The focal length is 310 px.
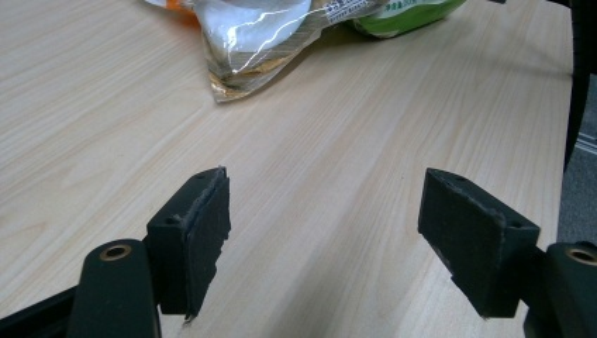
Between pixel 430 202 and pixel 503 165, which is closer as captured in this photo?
pixel 430 202

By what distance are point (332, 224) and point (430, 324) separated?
0.214ft

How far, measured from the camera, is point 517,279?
0.232 ft

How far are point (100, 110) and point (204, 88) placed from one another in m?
0.073

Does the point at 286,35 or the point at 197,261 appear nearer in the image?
the point at 197,261

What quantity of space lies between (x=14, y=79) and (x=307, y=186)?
235 mm

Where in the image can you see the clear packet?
(256,33)

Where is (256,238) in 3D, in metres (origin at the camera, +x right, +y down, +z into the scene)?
(-0.022, 0.037, 0.162)

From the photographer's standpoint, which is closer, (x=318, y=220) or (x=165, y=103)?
(x=318, y=220)

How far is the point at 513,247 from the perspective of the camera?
6.9cm

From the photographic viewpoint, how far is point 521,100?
0.768 ft

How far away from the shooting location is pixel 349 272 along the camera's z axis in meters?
0.153

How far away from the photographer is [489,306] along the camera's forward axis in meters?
0.073

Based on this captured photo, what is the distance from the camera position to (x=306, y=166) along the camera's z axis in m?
0.190

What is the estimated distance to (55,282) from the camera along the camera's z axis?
0.145 meters

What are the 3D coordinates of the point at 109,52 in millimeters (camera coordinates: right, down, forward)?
(-156, -96, 250)

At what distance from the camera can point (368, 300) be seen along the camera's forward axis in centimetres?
14.5

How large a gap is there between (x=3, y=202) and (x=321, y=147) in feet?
0.604
